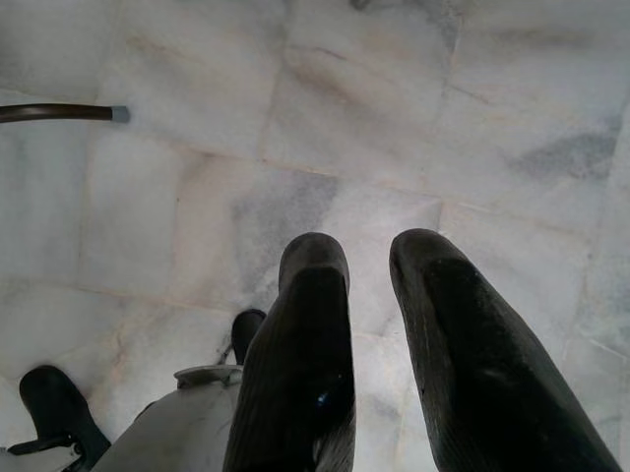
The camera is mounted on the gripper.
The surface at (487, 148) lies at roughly 67 centimeters from the camera.
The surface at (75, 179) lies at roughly 62 centimeters from the camera.
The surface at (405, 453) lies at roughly 64 centimeters from the camera.
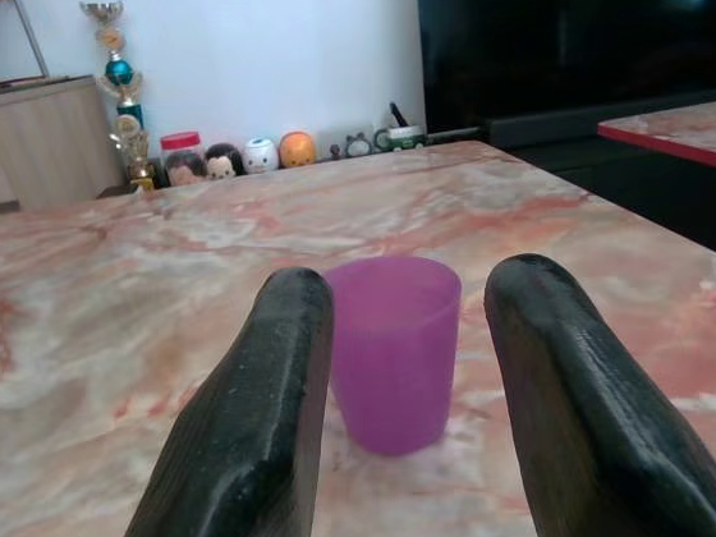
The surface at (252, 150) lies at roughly 141 centimeters from the camera.
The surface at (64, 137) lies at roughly 113 centimeters from the camera.
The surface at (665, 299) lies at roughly 35 centimeters from the camera.
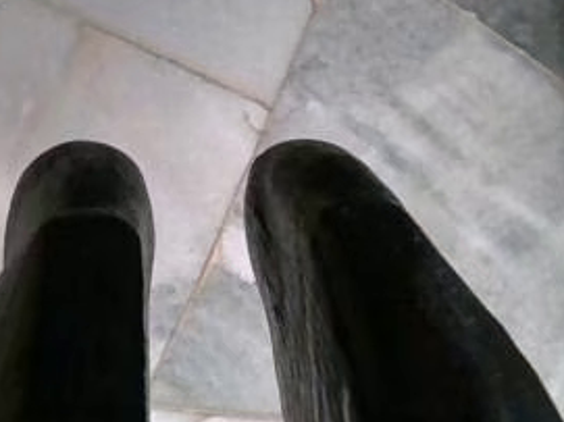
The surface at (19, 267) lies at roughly 7 centimeters from the camera.
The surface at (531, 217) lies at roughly 74 centimeters from the camera.
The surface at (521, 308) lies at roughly 74 centimeters from the camera.
